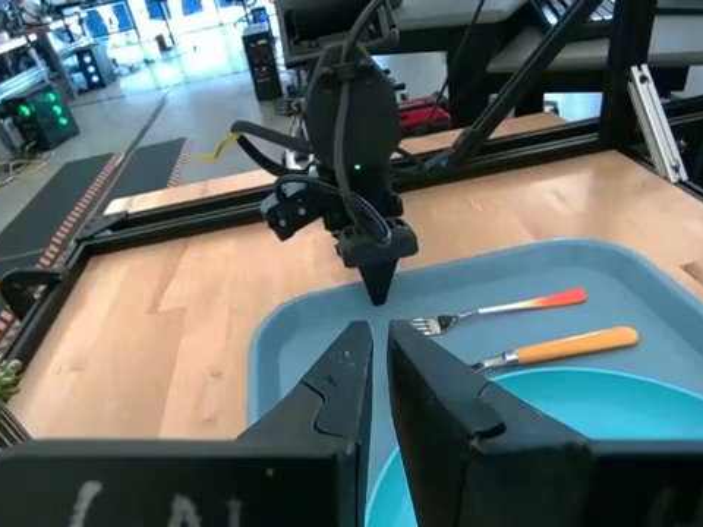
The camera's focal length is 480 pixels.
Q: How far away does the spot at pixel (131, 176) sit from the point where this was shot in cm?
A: 314.5
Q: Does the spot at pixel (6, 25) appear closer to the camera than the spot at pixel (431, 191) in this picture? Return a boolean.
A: False
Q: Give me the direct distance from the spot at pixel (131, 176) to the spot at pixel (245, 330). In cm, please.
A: 309.6
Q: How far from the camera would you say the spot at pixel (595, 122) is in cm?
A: 67.3
